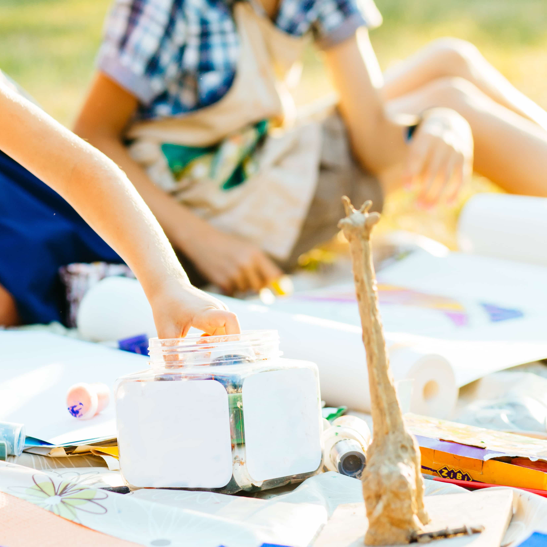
Prompt: How far apart, point to point, are the white paper roll at (294, 343) and the surface at (236, 254)?
Response: It comes to 0.51 m.

Prompt: Distance from the clear plastic jar at (220, 416) to the surface at (34, 120)?
Response: approx 0.40 m

Prompt: Find the distance between the white paper roll at (294, 343) and the camera.
Response: Maybe 1.39 m.

Prompt: does the clear plastic jar exceed 1.8 m in distance from the camera
Return a boolean.
Response: false

Prompt: What distance is the surface at (34, 120) from the camera at?
Response: The camera is 1.26 m from the surface at (34, 120).

